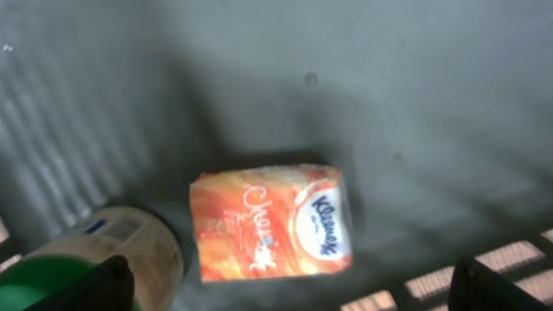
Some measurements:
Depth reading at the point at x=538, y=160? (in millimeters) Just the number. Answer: 183
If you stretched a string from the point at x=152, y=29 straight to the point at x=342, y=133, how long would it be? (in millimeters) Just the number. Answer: 113
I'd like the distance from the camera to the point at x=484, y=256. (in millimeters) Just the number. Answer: 175
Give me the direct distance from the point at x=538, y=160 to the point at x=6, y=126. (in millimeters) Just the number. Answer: 289
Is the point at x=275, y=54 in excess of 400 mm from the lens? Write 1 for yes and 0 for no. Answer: 0
